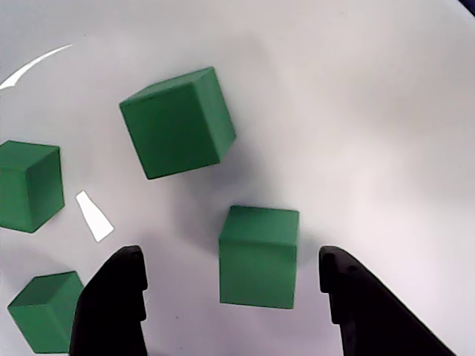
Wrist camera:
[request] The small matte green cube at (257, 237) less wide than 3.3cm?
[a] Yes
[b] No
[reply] a
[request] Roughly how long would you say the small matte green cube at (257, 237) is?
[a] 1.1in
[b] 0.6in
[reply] a
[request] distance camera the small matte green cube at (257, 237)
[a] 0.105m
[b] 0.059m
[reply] a
